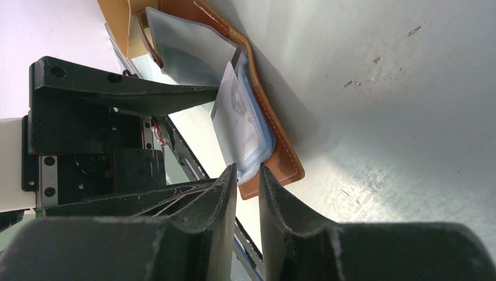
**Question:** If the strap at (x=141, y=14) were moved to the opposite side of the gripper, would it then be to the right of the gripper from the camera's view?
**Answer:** Yes.

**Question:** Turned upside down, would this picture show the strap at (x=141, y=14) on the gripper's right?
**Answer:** Yes.

